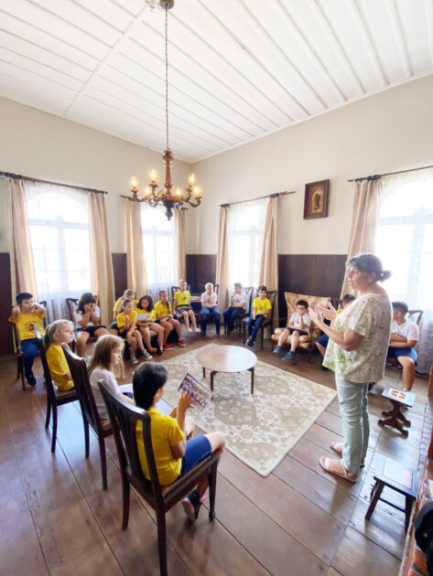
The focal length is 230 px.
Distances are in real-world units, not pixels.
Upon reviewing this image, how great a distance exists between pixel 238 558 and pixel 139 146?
5.58 metres

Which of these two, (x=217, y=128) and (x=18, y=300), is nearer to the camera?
(x=18, y=300)

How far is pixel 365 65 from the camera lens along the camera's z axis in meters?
2.59

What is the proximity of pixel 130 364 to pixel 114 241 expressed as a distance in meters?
2.37

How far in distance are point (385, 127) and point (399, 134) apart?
0.21m

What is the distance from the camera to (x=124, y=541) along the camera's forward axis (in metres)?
1.24

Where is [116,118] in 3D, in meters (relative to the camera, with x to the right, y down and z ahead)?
(-1.57, -2.67, 3.64)

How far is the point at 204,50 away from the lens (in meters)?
2.37

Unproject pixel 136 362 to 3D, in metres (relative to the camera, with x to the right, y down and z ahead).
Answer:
(-1.12, 1.05, 3.25)

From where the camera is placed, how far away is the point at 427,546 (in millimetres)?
646

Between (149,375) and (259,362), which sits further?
(259,362)

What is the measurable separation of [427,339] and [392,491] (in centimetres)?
213

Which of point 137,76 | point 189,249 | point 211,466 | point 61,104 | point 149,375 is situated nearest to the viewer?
point 149,375

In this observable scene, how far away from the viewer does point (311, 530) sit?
4.24 ft

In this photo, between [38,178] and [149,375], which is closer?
[149,375]

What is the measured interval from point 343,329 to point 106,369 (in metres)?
1.56

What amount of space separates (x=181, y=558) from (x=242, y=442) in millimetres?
816

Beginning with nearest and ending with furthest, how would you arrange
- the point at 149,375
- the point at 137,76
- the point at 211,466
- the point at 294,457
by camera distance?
the point at 149,375 < the point at 211,466 < the point at 294,457 < the point at 137,76

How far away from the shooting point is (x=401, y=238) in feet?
9.86

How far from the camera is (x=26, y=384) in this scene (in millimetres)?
2656

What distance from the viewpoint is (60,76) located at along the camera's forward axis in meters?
2.76

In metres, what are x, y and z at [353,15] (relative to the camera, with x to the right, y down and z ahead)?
(1.19, -2.37, 2.00)

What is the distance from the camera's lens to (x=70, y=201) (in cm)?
380
